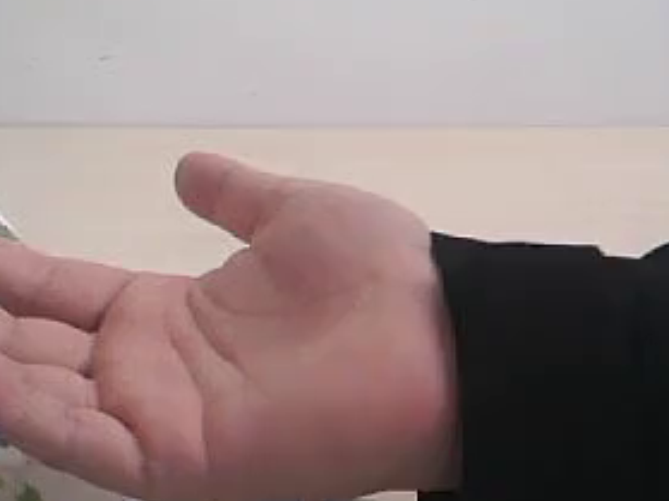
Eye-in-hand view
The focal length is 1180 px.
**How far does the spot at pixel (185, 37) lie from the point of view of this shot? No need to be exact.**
670 mm

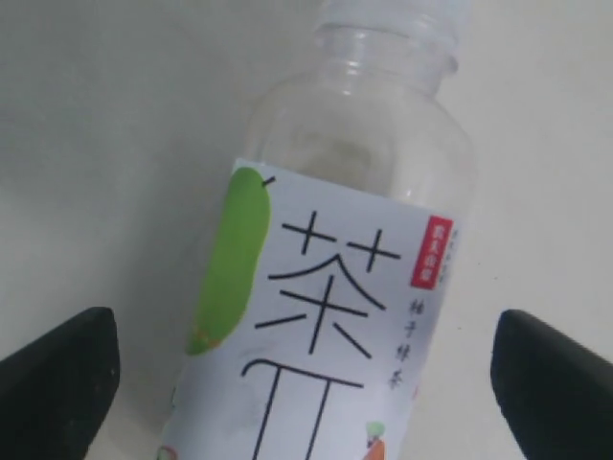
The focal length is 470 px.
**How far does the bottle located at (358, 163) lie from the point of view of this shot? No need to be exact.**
113 mm

